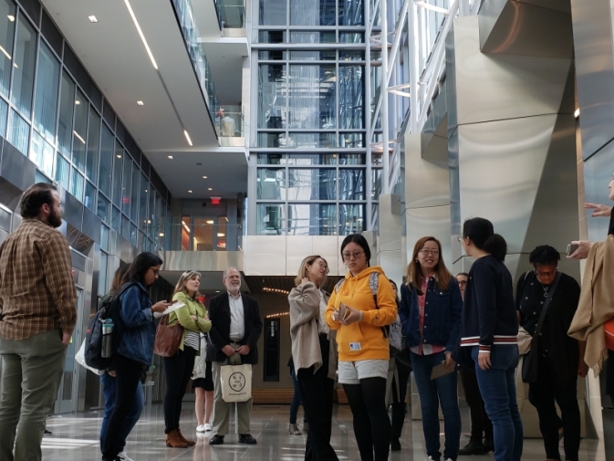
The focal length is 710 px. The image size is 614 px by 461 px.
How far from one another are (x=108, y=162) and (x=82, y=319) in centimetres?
516

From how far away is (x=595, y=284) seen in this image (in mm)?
3476

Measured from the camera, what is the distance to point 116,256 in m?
20.0

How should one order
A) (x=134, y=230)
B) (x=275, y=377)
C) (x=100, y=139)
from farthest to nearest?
(x=275, y=377)
(x=134, y=230)
(x=100, y=139)

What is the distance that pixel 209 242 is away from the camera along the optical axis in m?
25.1

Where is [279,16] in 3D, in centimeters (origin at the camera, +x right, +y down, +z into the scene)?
(-110, -857, 2860)

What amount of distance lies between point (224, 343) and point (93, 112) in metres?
12.9

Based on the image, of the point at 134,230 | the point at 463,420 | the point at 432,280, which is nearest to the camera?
the point at 432,280

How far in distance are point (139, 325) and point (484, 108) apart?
4706 mm

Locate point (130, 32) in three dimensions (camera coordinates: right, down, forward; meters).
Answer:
(-4.08, -4.56, 16.42)

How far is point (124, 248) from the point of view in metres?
21.1

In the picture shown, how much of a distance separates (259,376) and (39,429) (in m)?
26.4

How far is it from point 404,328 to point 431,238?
2.46ft

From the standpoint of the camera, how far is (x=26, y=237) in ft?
14.0

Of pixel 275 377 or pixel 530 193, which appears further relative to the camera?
pixel 275 377

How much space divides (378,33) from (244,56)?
504 cm

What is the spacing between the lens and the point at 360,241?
5.08 m

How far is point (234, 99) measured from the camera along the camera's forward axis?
3020 cm

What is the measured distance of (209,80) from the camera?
22342mm

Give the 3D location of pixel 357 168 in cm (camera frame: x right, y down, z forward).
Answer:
(196, -242, 2776)

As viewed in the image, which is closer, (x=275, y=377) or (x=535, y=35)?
(x=535, y=35)

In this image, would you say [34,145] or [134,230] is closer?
[34,145]

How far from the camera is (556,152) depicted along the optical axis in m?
7.95
